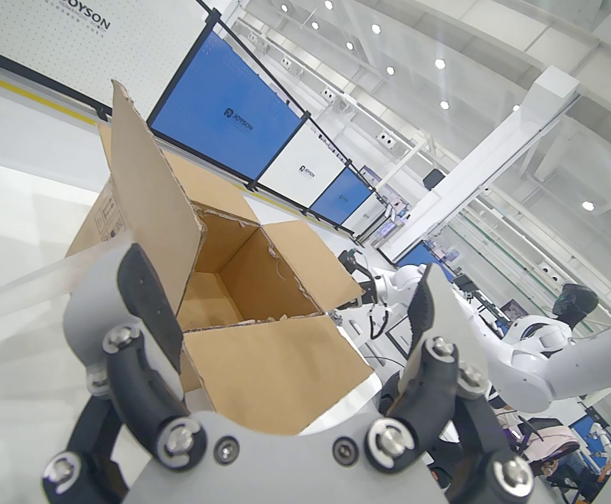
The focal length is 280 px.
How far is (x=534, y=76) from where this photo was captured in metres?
5.673

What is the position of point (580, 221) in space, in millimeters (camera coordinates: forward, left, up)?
(6117, -5977, 664)

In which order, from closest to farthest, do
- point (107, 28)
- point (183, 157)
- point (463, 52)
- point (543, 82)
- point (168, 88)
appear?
1. point (107, 28)
2. point (168, 88)
3. point (183, 157)
4. point (543, 82)
5. point (463, 52)

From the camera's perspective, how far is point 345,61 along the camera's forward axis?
22.746 ft

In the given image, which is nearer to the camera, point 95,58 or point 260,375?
point 260,375

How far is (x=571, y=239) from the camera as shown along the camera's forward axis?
6.181m

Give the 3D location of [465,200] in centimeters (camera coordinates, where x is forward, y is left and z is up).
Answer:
(589.7, -324.4, 104.5)

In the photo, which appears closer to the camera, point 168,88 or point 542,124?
point 168,88

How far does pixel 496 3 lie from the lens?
212.48 inches

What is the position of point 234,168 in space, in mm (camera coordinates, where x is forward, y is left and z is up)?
(3136, 801, 951)

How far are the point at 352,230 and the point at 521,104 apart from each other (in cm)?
420.4

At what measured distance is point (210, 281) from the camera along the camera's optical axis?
59.3cm

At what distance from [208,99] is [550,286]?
24.704 ft

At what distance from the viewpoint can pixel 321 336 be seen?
1.352 ft

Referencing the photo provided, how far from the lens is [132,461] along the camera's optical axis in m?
0.275

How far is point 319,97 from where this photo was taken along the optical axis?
6.726 metres

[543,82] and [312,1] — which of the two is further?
[312,1]

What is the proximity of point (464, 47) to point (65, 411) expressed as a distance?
8.201 metres

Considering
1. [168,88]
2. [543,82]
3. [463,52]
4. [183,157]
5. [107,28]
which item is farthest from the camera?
[463,52]

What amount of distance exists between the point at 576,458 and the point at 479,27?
738.4 centimetres

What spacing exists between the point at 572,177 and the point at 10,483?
864.9 centimetres

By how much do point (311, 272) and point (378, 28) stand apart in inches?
308.68

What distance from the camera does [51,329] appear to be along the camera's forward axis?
30.4cm
